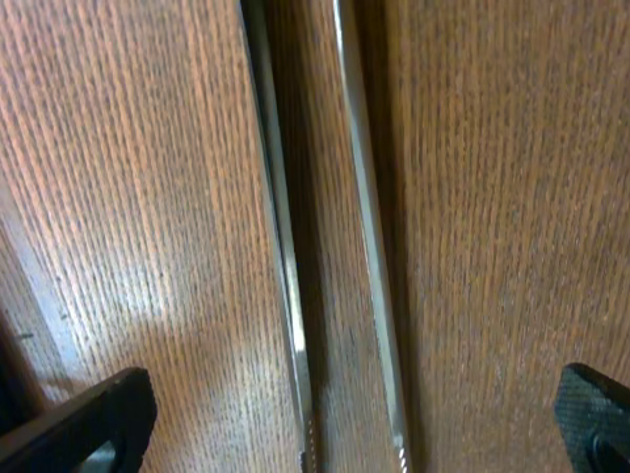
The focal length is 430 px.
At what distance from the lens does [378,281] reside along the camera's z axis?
12.9 centimetres

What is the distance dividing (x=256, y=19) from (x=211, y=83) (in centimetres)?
2.0

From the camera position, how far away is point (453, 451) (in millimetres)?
160

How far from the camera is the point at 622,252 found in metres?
0.117

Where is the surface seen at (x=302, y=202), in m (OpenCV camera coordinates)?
(-0.003, -0.010, 0.125)

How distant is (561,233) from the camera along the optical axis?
118mm

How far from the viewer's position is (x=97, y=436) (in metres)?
0.080

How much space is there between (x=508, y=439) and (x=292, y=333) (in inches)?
3.66

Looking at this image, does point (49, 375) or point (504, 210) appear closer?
point (504, 210)

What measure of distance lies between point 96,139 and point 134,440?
0.263 ft

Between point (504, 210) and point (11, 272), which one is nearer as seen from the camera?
point (504, 210)

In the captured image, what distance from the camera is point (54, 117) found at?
12.4 centimetres

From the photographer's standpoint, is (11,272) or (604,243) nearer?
(604,243)

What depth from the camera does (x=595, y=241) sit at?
4.61 inches

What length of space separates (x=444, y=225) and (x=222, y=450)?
127 mm

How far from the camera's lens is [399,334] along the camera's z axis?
0.140m

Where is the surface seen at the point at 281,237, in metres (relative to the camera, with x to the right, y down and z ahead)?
(-0.010, 0.000, 0.128)
